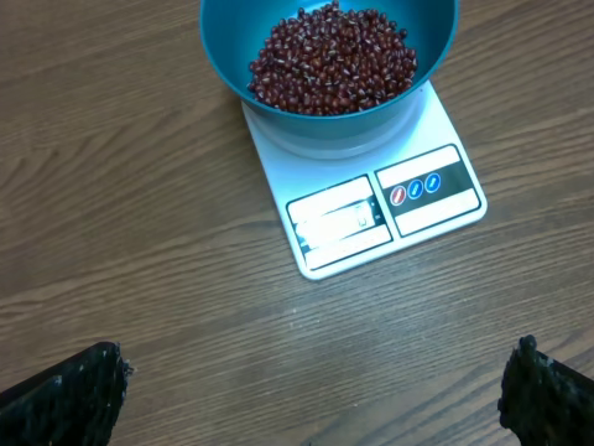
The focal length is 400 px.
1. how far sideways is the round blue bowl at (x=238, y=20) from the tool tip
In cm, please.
6.1 cm to the left, approximately.
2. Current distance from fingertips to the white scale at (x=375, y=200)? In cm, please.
It's 22.4 cm.
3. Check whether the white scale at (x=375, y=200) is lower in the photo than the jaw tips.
No.
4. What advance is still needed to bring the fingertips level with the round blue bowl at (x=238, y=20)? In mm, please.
Roughly 261 mm ahead of the tips.
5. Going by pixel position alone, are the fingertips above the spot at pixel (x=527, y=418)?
Yes.
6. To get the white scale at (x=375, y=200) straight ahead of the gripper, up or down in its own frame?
It's down.
